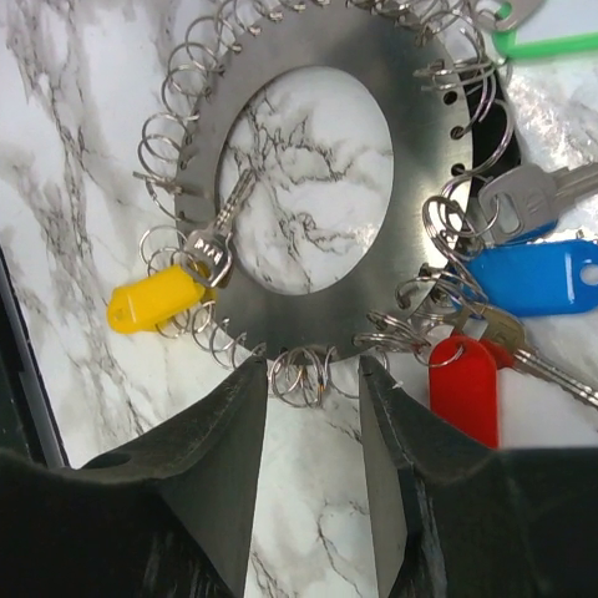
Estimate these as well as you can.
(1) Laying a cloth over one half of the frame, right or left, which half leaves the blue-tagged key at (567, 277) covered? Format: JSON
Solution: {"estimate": "right"}
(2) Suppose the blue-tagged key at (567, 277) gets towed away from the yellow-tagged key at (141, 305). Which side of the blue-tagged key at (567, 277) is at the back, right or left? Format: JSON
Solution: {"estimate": "left"}
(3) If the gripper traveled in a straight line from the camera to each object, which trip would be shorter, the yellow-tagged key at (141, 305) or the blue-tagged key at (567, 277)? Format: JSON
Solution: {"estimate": "the blue-tagged key"}
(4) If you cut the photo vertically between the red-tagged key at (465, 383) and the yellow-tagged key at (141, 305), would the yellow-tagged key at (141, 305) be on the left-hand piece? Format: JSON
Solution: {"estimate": "yes"}
